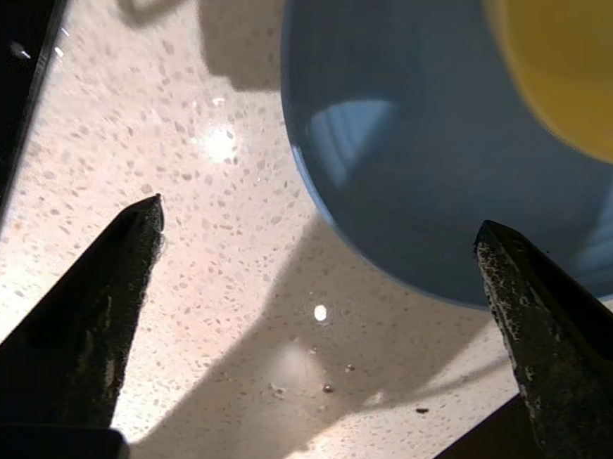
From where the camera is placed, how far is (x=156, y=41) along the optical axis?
17.9cm

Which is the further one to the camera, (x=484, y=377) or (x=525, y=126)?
(x=484, y=377)

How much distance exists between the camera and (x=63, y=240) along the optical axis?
0.711 feet

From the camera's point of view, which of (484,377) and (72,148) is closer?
(72,148)

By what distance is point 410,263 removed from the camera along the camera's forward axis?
20.1cm

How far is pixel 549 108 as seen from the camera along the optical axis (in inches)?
5.60

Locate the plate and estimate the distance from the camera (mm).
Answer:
[425, 159], 203 mm

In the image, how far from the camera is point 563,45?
0.551ft

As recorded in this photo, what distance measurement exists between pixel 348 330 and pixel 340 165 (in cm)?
10.9

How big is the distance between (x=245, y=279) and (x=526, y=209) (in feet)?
0.45

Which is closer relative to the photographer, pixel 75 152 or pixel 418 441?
pixel 75 152

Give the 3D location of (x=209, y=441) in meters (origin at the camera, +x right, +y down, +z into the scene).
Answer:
(-0.065, 0.141, 0.295)

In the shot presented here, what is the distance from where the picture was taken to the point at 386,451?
31.4 cm

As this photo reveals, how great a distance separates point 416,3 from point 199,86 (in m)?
0.09

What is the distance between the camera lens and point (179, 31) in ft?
0.58

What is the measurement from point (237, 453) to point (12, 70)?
261 millimetres

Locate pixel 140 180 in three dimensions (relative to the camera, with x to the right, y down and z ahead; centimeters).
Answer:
(-7.7, -2.3, 20.8)

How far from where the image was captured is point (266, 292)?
0.24m
